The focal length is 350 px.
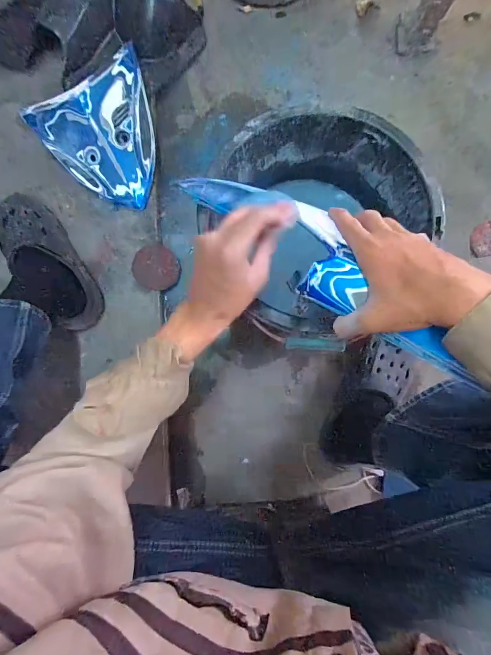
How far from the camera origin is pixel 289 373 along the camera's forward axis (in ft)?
2.317

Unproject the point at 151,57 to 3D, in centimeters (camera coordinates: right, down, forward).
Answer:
(-20.8, -60.0, 78.8)

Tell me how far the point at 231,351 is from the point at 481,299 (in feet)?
1.623

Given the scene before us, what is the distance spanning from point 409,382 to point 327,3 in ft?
2.867

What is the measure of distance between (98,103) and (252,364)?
1.991ft

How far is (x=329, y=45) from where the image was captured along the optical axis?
2.665ft

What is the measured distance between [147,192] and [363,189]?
1.396ft

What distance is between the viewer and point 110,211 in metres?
0.727

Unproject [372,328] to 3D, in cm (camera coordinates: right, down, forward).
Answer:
(11.6, 0.1, 32.1)

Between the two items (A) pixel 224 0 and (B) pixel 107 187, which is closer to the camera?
(B) pixel 107 187

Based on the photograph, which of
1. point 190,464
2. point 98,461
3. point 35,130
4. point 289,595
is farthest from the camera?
point 35,130

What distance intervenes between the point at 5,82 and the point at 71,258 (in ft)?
2.052

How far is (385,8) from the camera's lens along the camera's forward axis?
81.3cm

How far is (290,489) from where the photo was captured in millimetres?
680

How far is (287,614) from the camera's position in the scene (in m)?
0.260

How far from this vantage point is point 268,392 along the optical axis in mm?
713

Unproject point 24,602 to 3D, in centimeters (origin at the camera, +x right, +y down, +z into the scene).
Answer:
(-14.1, 17.5, 22.6)

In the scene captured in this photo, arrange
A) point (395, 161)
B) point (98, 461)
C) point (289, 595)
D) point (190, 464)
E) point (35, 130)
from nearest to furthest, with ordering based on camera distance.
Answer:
point (289, 595)
point (98, 461)
point (395, 161)
point (190, 464)
point (35, 130)

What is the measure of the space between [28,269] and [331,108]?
55.7cm

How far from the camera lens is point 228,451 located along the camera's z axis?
2.302 feet

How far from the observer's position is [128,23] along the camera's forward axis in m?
0.755

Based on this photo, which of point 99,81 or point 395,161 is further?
point 99,81

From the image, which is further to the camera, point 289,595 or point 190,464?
point 190,464
